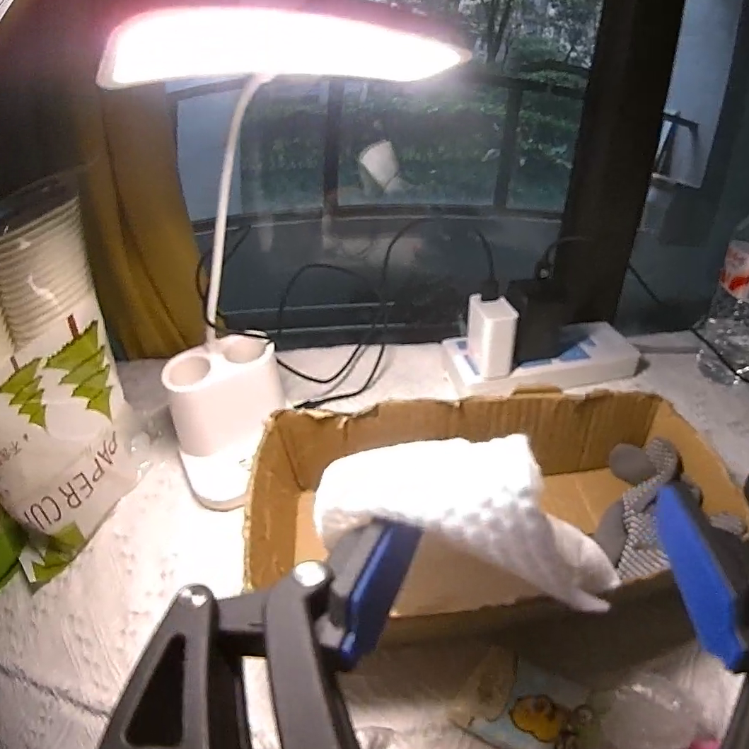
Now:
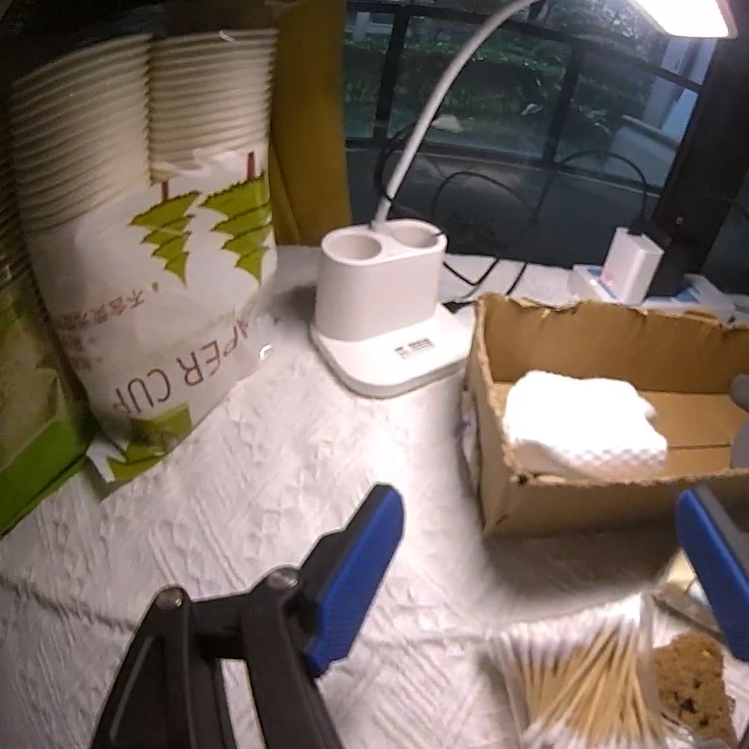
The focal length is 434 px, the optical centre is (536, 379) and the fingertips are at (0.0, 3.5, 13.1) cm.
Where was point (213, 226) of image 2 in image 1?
[59, 381]
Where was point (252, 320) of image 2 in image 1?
[122, 445]
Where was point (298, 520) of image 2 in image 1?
[152, 621]
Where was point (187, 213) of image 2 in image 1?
[36, 376]
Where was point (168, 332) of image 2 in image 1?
[45, 469]
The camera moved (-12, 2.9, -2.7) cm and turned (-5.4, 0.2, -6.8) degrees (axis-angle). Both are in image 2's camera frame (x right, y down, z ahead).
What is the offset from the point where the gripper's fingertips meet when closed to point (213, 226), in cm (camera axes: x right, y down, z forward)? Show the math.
Match in image 1: (59, 381)
Lens distortion: too large to triangulate
Depth by eye ~ 15.4 cm
Right of the camera ~ -15.3 cm
Down from the camera ~ -7.3 cm
Offset = (right, down, depth) - fingertips = (-15.3, -7.3, 15.4) - (0.0, 3.5, 13.1) = (-15.3, -10.8, 2.3) cm
Between the fingers? no
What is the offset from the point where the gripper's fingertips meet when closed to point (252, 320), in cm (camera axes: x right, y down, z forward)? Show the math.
Match in image 1: (122, 445)
Lens distortion: too large to triangulate
Depth by eye ~ 21.5 cm
Right of the camera ~ -16.8 cm
Down from the camera ~ -3.5 cm
Offset = (right, down, depth) - fingertips = (-16.8, -3.5, 21.5) - (0.0, 3.5, 13.1) = (-16.8, -7.0, 8.4) cm
Between the fingers? no
